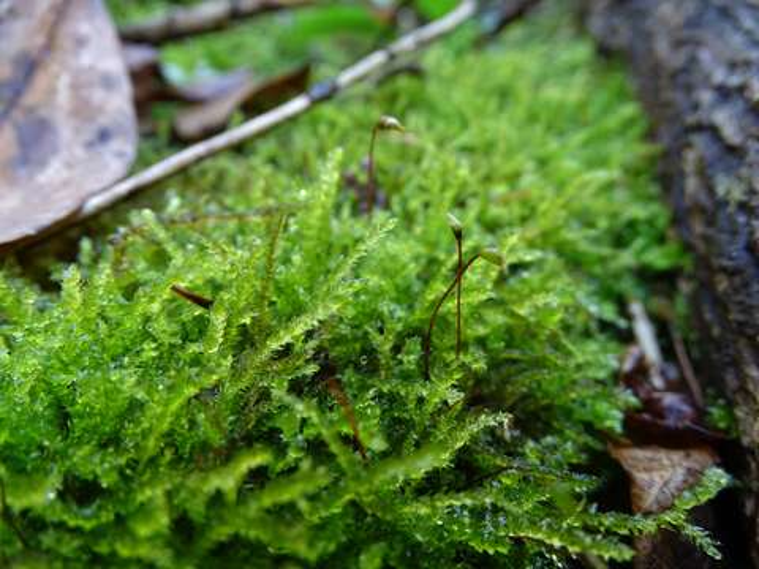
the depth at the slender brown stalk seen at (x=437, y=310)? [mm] Approximately 118 mm
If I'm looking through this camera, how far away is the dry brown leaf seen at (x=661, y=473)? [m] Approximately 0.120 m
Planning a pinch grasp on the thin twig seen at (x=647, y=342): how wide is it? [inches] Approximately 0.1 in
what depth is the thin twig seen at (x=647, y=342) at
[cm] Approximately 14.4 cm
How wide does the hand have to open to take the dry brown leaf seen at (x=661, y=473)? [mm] Approximately 11 mm
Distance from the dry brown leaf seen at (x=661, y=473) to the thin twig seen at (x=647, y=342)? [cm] Approximately 2.9 cm
